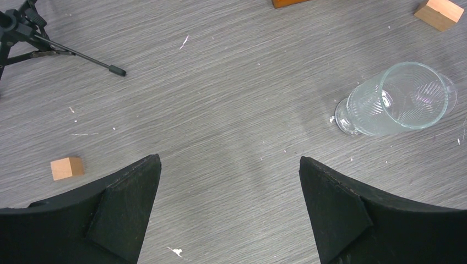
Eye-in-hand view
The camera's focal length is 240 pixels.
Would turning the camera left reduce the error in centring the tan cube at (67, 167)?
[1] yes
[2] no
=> [1] yes
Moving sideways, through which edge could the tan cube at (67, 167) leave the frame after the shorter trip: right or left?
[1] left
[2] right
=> [1] left
